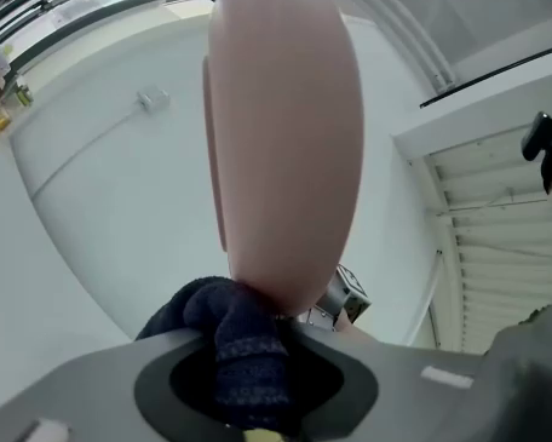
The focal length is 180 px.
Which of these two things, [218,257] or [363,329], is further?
[363,329]

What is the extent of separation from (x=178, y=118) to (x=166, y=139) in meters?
0.10

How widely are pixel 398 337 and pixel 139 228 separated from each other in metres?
1.61

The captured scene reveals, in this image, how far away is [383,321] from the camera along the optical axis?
0.93m

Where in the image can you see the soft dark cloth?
[247,352]

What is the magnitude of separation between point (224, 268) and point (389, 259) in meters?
0.92

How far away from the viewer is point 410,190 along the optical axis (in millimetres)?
1166

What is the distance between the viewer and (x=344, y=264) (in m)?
0.78

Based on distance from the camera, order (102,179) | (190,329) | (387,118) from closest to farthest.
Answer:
(190,329), (102,179), (387,118)

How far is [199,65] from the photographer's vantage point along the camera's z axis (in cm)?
58.0

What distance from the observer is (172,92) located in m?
0.53

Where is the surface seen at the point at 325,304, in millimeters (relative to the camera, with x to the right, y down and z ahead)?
(47, 77, 159)

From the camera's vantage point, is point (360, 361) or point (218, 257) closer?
point (360, 361)

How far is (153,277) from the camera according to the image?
0.44 m

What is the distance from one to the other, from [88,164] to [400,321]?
5.864ft

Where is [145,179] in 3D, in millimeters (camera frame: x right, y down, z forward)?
(-390, -131, 466)

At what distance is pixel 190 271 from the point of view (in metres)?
0.50

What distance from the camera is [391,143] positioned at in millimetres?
1099
